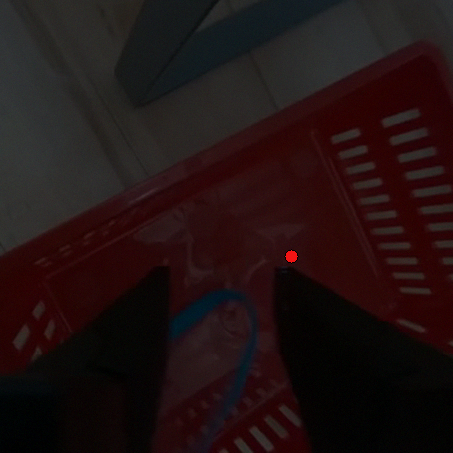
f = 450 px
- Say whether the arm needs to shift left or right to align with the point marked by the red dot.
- right
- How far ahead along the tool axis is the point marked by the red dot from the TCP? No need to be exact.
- 3 inches
